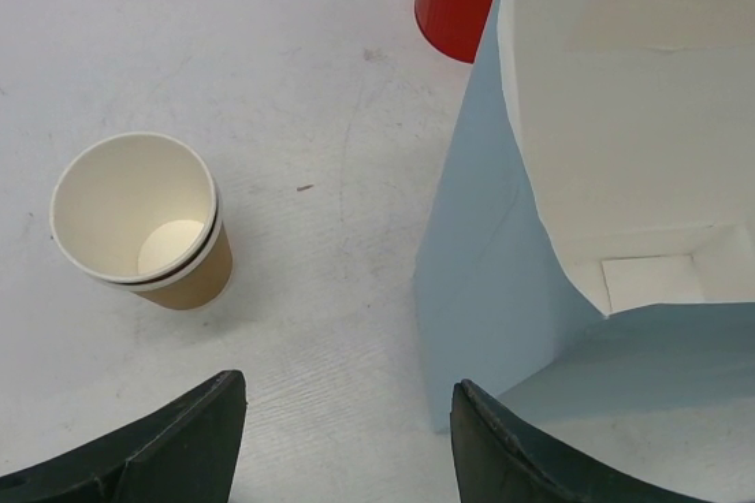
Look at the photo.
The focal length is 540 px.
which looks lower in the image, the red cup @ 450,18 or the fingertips The fingertips
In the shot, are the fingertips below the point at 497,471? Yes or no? No
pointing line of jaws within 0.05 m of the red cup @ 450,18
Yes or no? No
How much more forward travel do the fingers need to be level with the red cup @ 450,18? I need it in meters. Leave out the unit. 0.351
